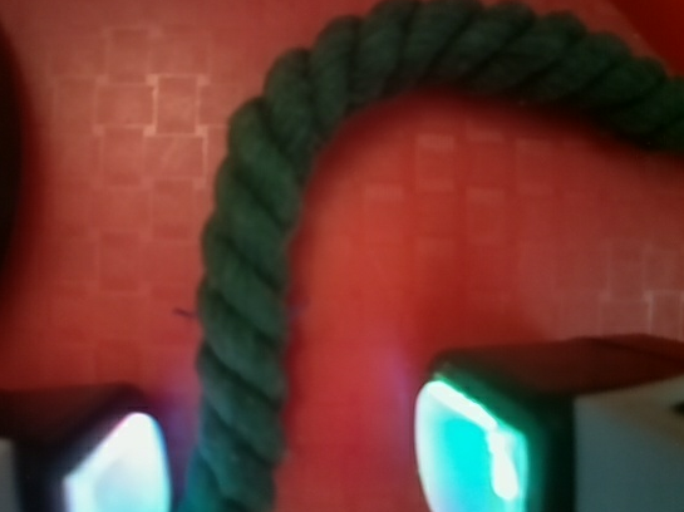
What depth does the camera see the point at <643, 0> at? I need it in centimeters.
Roughly 7.1 cm.

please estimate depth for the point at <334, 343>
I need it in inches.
2.6 in or so.

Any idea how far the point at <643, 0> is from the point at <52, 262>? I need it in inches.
About 4.4 in apart.

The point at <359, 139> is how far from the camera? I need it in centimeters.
The point at <359, 139> sits about 6.8 cm away.

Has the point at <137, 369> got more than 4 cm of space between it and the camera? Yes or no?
Yes.

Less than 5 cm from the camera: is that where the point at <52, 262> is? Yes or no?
No.

